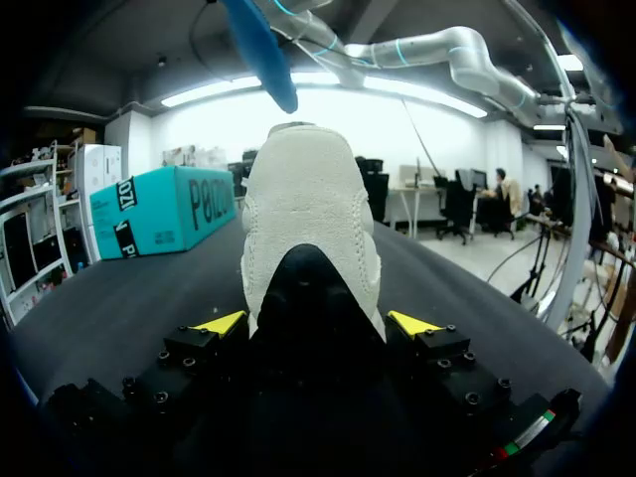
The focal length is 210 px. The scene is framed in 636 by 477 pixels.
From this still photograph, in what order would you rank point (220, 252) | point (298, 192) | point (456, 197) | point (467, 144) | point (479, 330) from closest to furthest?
point (298, 192), point (479, 330), point (220, 252), point (456, 197), point (467, 144)

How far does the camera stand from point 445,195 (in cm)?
278.7

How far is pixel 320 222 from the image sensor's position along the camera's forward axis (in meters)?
0.089

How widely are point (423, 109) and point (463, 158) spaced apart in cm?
128.6

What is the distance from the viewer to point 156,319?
0.138 m

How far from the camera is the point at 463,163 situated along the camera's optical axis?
3283 millimetres

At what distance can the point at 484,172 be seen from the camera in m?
3.299

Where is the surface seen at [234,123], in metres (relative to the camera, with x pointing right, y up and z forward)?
(-1.331, 1.895, 2.729)

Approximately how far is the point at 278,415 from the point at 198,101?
4.040 metres

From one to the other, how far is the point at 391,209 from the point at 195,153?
3.434 metres

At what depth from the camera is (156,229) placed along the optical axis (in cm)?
30.5

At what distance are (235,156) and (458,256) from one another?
3464 mm

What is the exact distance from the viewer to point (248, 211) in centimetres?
9.6

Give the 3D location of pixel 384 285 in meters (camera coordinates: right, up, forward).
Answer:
(0.063, -0.040, 0.193)

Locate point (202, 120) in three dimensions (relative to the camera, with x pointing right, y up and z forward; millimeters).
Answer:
(-1915, 2030, 2635)

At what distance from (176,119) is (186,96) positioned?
0.609 metres

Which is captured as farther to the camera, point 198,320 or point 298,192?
point 198,320

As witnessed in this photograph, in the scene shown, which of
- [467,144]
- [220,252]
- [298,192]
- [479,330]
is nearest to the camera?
[298,192]

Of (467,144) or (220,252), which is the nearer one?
(220,252)

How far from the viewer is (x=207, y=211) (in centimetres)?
43.4

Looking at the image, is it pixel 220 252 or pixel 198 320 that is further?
pixel 220 252

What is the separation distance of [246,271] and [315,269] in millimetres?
34

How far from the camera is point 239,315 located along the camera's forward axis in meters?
0.101
